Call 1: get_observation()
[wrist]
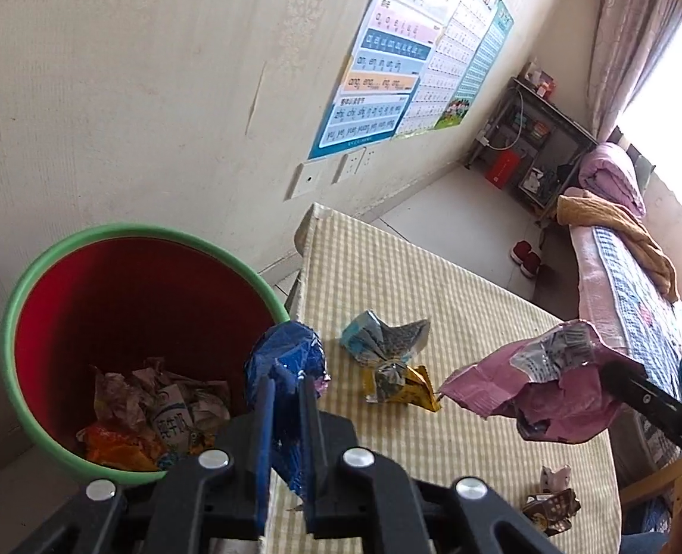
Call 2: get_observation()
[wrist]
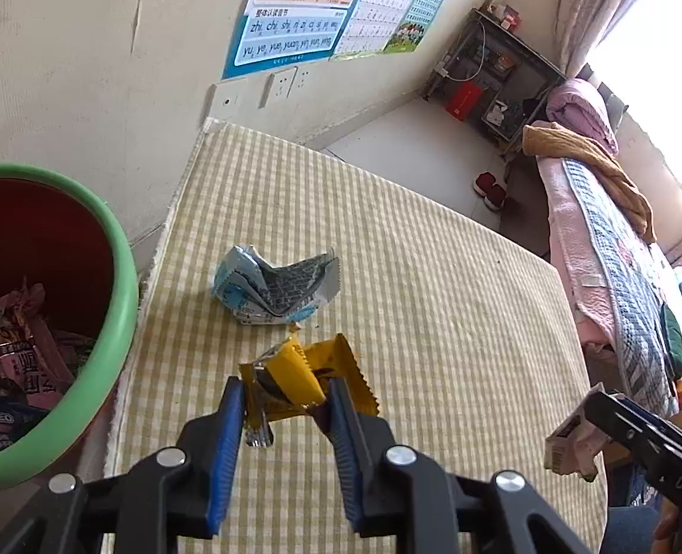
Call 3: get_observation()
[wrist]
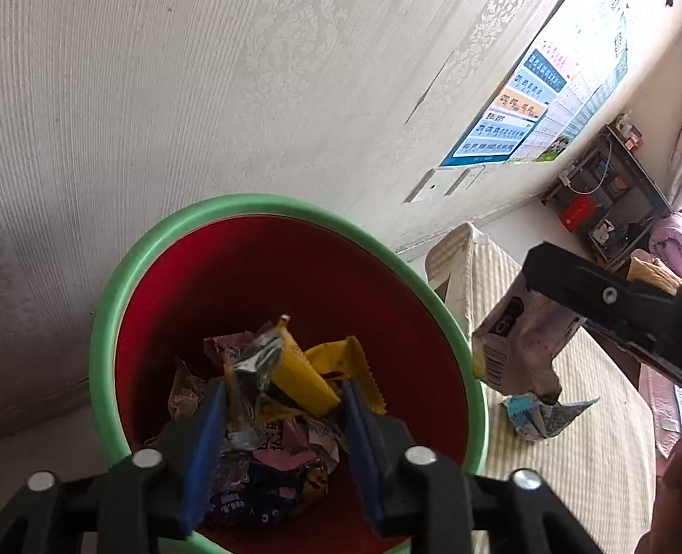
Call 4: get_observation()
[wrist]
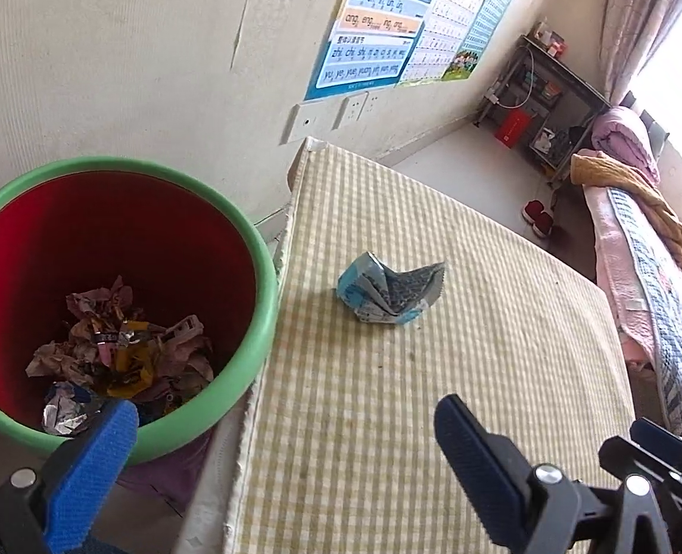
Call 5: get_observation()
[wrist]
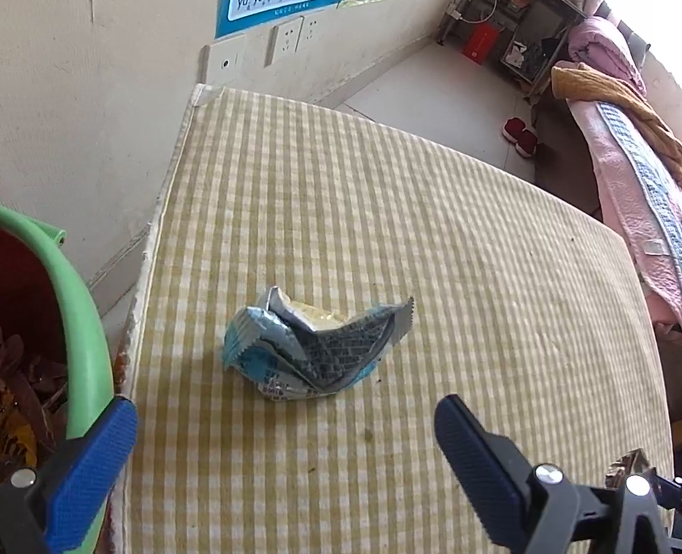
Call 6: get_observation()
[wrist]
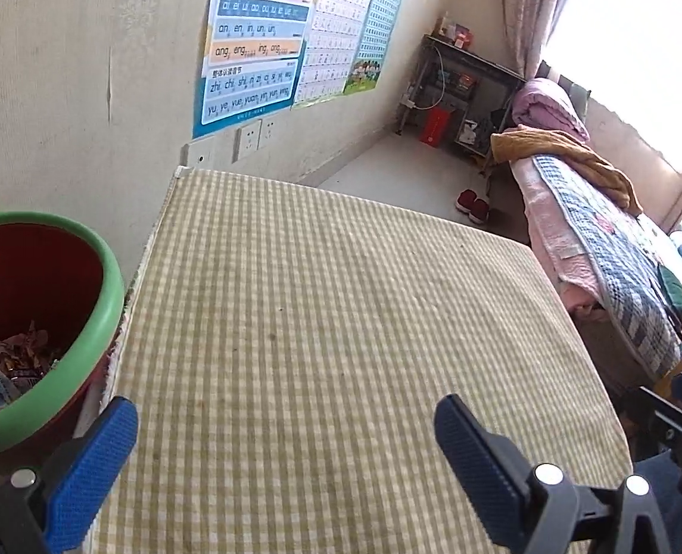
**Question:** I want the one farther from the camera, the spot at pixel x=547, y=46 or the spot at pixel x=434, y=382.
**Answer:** spot at pixel x=547, y=46

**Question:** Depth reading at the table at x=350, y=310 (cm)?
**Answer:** 34

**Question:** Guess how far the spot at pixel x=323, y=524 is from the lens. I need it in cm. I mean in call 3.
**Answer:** 25

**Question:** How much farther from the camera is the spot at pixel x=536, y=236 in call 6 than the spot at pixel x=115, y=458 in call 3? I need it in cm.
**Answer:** 69

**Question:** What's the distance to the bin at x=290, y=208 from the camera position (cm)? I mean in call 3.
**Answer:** 25

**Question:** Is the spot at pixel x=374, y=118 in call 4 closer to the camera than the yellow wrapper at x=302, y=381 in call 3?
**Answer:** no

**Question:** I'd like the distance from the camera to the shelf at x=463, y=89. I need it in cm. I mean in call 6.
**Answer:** 225

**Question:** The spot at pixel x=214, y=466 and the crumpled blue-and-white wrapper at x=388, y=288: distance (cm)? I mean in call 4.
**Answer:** 18

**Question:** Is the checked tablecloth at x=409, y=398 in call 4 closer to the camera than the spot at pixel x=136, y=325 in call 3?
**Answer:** no

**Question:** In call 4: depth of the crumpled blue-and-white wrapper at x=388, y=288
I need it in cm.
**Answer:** 28

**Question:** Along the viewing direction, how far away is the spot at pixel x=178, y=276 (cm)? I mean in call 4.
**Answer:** 35

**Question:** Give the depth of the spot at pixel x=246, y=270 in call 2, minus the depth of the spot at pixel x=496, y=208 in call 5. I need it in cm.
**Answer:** -8

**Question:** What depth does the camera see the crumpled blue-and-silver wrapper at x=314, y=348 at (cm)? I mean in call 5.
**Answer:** 15

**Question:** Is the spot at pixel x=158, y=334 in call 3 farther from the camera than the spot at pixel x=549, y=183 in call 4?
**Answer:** no

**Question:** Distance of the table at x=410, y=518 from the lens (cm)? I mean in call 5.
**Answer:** 16

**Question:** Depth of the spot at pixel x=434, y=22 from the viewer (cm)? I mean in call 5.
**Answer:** 161

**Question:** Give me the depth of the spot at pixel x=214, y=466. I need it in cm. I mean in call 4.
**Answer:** 19

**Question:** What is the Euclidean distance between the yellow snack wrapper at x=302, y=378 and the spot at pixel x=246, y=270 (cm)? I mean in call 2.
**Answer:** 13

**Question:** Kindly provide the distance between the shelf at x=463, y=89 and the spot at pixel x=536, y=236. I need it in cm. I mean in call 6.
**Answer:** 192

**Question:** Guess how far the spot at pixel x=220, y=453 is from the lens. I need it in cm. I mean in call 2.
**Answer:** 7

